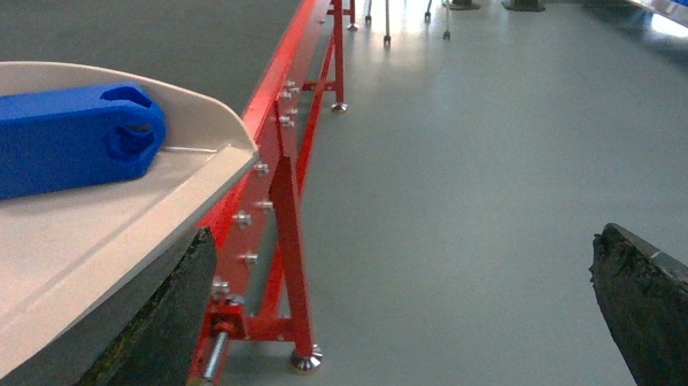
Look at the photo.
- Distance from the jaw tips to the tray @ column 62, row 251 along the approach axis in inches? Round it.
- 3 inches
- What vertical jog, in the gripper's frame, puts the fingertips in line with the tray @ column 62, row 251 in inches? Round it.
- 4 inches down
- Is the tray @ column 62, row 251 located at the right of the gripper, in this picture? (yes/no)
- no
